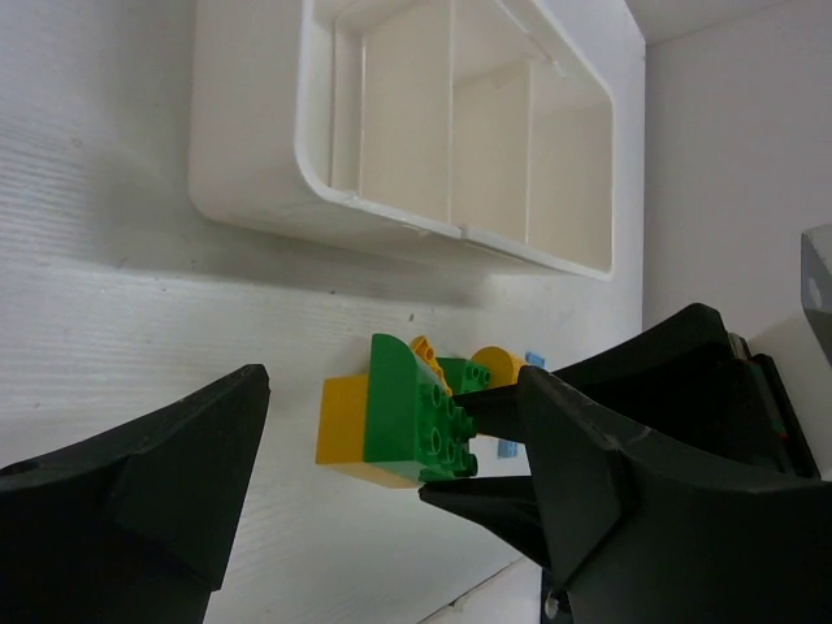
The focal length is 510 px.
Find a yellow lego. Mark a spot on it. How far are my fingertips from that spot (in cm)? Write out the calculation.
Where the fingertips would meet: at (398, 374), depth ~ 14.9 cm
Yellow lego: at (342, 425), depth ~ 18.0 cm
Ahead = object depth - fingertip depth = 18.0 - 14.9 = 3.1 cm
Right of the fingertips ~ -2.1 cm
Down from the fingertips ~ 2.2 cm
Total distance = sqrt(ahead**2 + right**2 + down**2) = sqrt(3.1**2 + (-2.1)**2 + 2.2**2) = 4.3 cm
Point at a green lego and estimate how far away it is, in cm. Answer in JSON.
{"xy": [417, 434], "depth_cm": 17.2}
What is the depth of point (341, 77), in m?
0.280
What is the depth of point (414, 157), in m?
0.264
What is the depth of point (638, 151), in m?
0.769
